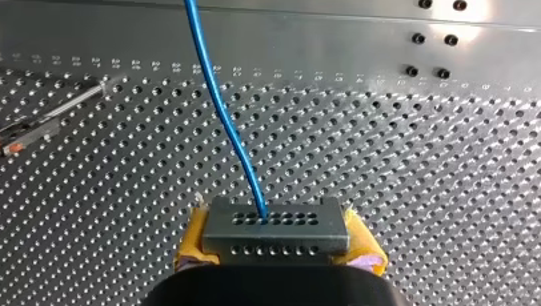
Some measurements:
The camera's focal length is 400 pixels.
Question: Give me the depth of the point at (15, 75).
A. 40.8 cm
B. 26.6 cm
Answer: A.

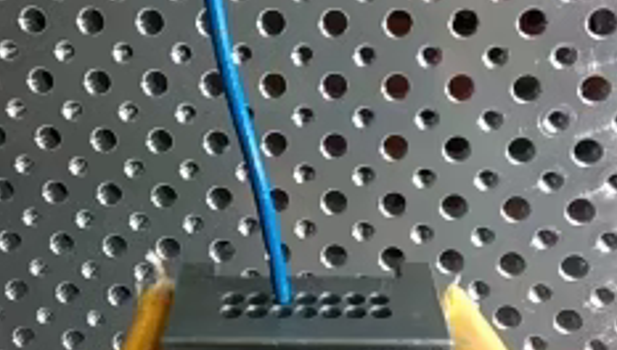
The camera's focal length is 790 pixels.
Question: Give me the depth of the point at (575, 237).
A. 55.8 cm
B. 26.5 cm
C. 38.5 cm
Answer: B.

